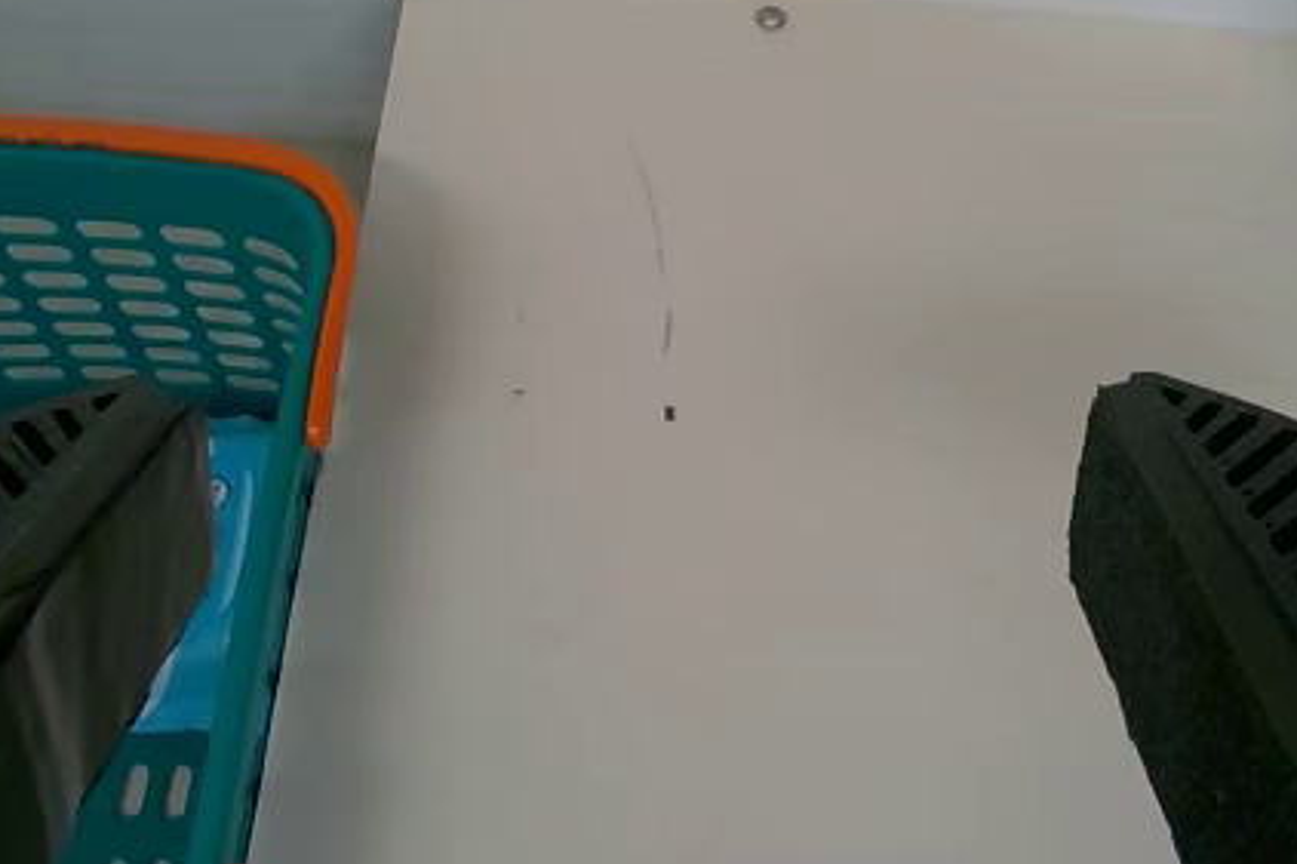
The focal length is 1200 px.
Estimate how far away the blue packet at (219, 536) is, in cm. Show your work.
Actual size ≈ 13.4 cm
Opposite edges: (170, 730), (248, 423)
Size in pixels = √((248 - 170)² + (730 - 423)²) = 317 px
Depth = focal length × actual size / size in pixels = 1200 × 13.4 / 317 = 50.7 cm
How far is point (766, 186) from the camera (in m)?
0.518
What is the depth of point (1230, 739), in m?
0.081
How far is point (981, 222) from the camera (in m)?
0.519
